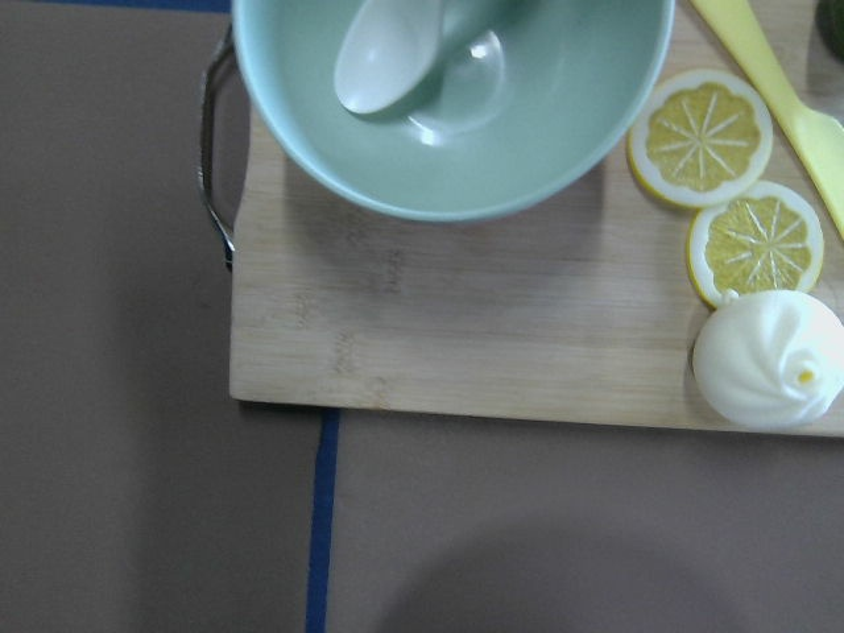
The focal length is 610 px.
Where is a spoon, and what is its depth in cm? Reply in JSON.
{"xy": [393, 38], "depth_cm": 22.6}
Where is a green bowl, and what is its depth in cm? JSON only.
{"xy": [532, 99], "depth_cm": 23.3}
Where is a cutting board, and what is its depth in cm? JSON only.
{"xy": [558, 310], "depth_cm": 26.9}
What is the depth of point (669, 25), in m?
0.187
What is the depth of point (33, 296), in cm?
28.4
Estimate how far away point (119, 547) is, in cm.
29.3
